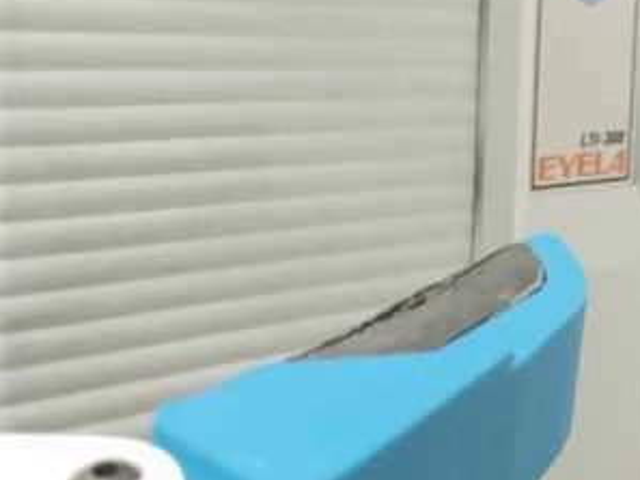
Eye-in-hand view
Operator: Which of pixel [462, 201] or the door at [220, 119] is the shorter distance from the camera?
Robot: It looks like the door at [220, 119] is nearer.
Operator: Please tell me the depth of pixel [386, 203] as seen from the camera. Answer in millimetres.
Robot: Roughly 221 millimetres.
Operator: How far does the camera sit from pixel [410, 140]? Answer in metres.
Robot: Somewhere near 0.220 metres.
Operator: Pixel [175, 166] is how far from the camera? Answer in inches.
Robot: About 7.7 inches.
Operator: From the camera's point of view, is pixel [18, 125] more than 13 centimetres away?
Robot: Yes.
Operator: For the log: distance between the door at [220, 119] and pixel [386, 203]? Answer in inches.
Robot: approx 1.8 inches
